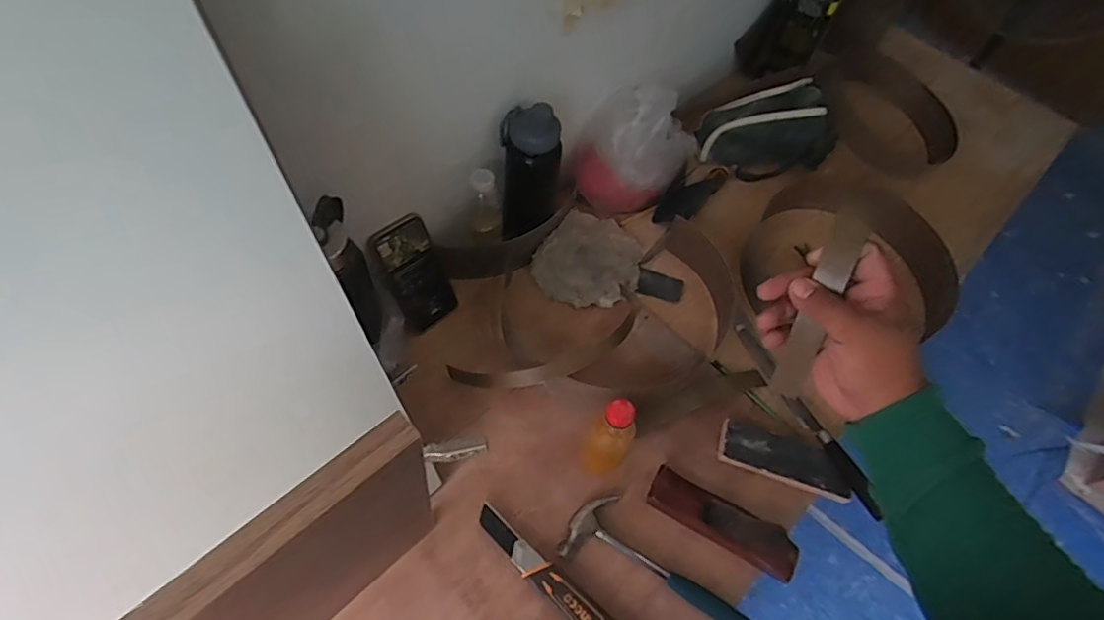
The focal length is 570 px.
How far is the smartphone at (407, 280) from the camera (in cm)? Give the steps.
Opposite edges: (388, 224), (440, 320)
Real size across the line of sight ≈ 15.6 cm
Size in pixels = √((440 - 388)² + (320 - 224)²) = 109 px
Distance = focal length × real size / size in pixels = 570 × 15.6 / 109 = 81.6 cm
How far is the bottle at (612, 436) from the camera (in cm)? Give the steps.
Opposite edges: (632, 403), (590, 472)
Real size across the line of sight ≈ 9.8 cm
Size in pixels = √((632 - 590)² + (472 - 403)²) = 81 px
Distance = focal length × real size / size in pixels = 570 × 9.8 / 81 = 69.0 cm
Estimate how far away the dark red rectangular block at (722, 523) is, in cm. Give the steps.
Opposite edges: (651, 480), (798, 562)
Real size across the line of sight ≈ 21.4 cm
Size in pixels = √((798 - 651)² + (562 - 480)²) = 168 px
Distance = focal length × real size / size in pixels = 570 × 21.4 / 168 = 72.6 cm
